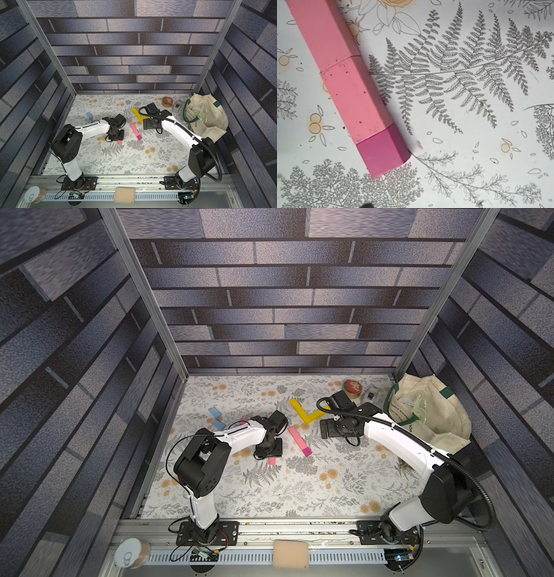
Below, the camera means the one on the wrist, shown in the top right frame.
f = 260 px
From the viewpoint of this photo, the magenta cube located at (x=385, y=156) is 237 mm away.
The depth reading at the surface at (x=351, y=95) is 238 mm.
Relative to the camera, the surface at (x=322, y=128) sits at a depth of 268 mm.
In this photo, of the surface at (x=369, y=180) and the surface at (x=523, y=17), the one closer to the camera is the surface at (x=523, y=17).
